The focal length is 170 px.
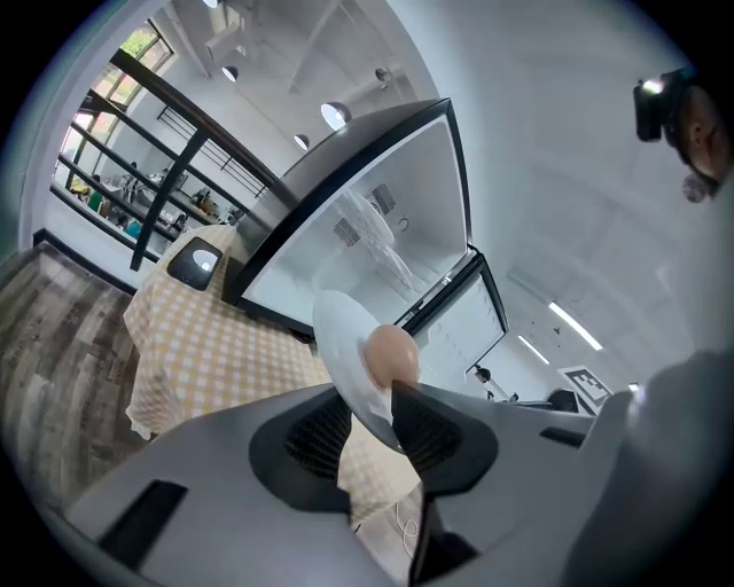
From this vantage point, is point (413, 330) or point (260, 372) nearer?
point (260, 372)

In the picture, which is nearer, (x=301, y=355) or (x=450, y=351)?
(x=301, y=355)

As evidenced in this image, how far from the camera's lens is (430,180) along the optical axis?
33.9 centimetres

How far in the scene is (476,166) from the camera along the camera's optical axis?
124.6 centimetres

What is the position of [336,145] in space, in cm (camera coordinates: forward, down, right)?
(25.8, -27.5, -5.9)

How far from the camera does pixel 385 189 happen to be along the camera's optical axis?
444mm

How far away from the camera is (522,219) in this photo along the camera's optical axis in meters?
2.23

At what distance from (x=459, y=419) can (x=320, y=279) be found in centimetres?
51.1

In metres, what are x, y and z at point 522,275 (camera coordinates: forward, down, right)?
(3.146, -0.411, 3.470)

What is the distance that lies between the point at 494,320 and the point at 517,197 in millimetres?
2546

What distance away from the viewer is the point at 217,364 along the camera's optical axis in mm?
170

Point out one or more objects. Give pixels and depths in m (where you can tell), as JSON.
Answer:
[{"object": "smooth tan egg-shaped food", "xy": [390, 355]}, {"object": "round white plate", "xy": [341, 343]}, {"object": "open black fridge", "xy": [345, 161], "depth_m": 0.183}]

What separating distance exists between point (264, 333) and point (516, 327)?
6315 mm

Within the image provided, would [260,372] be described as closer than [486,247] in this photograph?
Yes

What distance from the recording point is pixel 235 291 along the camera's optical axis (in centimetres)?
20.9

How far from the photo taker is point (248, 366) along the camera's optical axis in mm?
207

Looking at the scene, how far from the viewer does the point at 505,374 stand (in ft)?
13.03

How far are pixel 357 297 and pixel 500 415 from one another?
0.55 m
